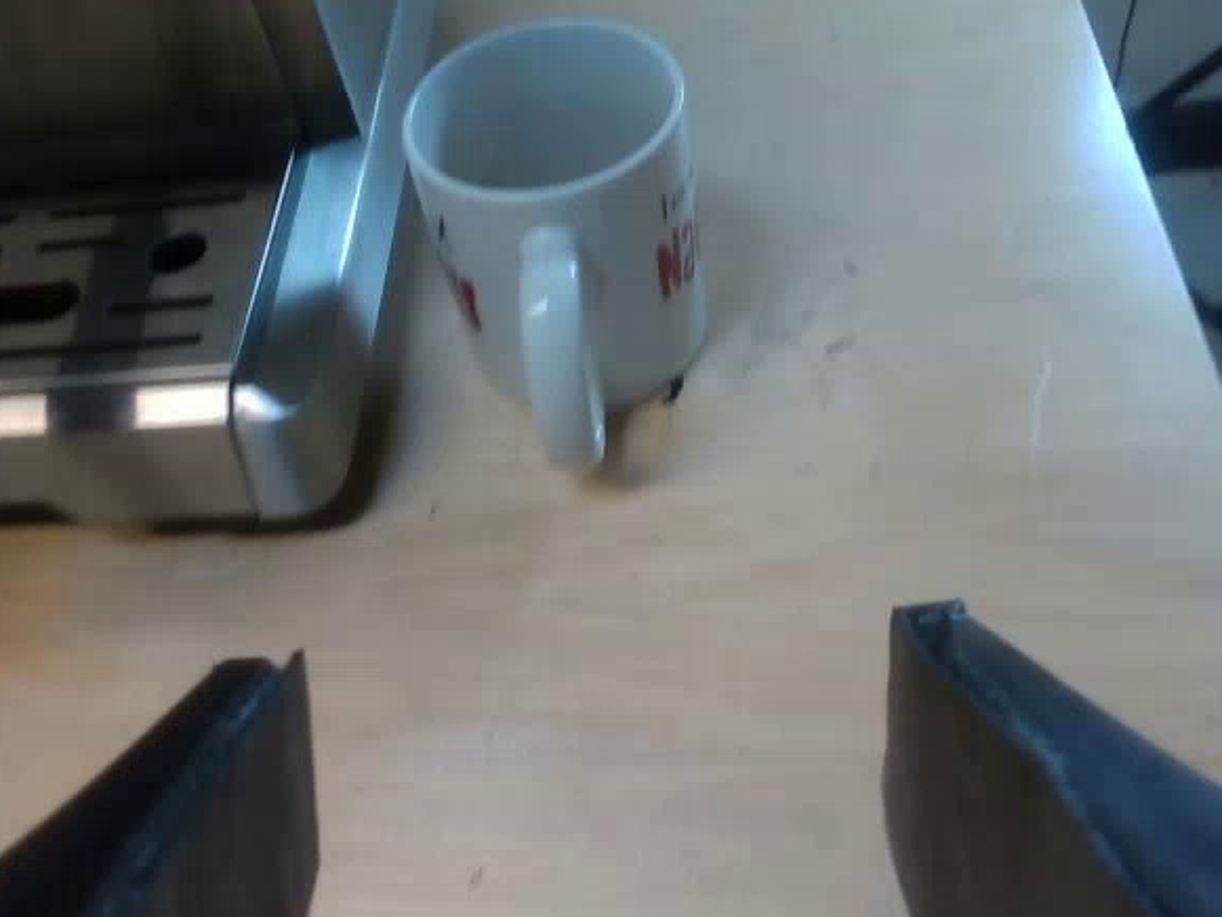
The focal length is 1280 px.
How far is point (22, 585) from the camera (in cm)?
40.3
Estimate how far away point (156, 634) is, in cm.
38.5
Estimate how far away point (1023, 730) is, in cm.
9.1
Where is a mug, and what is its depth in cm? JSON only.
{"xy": [560, 223], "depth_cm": 34.5}
